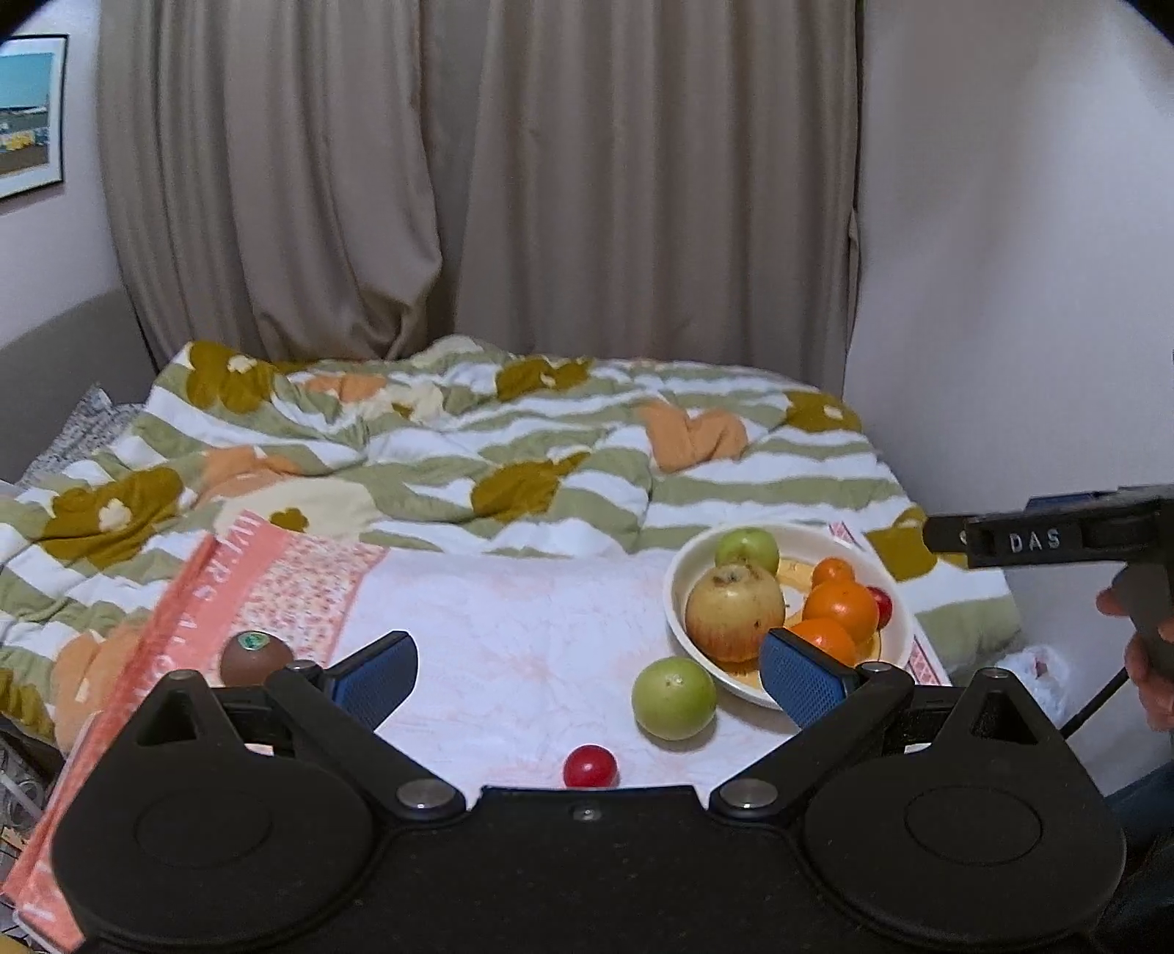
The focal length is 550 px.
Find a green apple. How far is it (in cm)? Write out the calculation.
Pixel: (748, 544)
Opposite edges: (717, 543), (778, 554)
Apparent span = √((778 − 717)² + (554 − 543)²) = 62 px
True span ≈ 5.0 cm
Depth = focal length × true span / apparent span = 550 × 5.0 / 62 = 44.4 cm
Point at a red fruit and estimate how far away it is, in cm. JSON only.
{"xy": [588, 766], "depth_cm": 29.5}
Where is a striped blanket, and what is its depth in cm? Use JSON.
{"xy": [467, 445], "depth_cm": 101.0}
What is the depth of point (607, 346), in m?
1.515
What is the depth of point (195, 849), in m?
0.041
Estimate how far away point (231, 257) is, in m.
1.188
